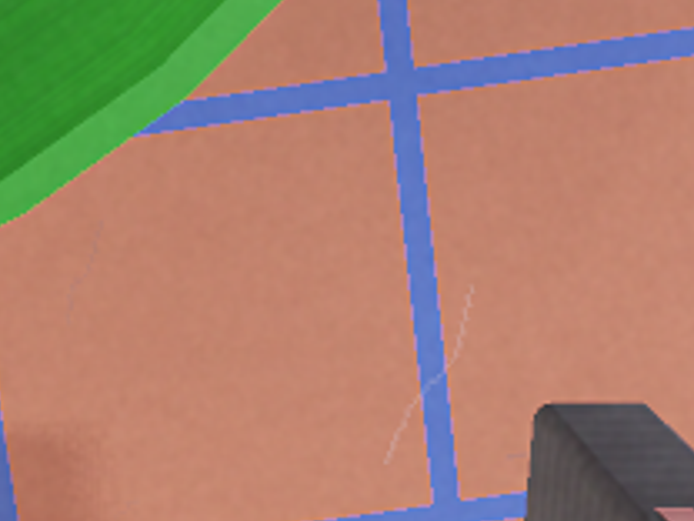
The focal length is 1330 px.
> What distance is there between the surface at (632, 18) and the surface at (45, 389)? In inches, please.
They're about 3.0 inches apart.
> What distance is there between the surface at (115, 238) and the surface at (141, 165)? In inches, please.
They're about 0.3 inches apart.
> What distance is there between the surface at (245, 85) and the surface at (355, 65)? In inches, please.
They're about 0.5 inches apart.
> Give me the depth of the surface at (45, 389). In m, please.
Approximately 0.146 metres.
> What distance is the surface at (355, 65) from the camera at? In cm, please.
Around 14.4 centimetres.
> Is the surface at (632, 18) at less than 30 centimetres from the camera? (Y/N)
Y
